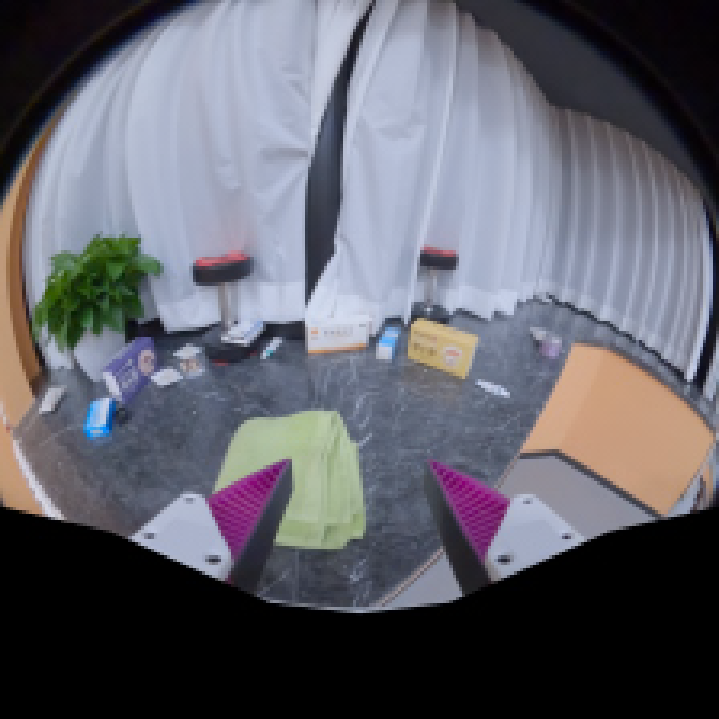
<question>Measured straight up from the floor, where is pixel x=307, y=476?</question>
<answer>64mm.</answer>
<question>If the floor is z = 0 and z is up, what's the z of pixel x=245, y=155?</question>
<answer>513mm.</answer>
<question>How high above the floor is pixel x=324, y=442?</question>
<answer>80mm.</answer>
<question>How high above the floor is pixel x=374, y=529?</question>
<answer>0mm.</answer>
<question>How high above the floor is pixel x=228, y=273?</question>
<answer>231mm.</answer>
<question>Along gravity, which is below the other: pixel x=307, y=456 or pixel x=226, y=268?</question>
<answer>Pixel x=307, y=456.</answer>
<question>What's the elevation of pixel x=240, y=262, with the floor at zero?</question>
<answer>252mm.</answer>
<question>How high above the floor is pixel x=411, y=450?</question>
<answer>0mm.</answer>
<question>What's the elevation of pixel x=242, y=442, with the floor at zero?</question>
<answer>61mm.</answer>
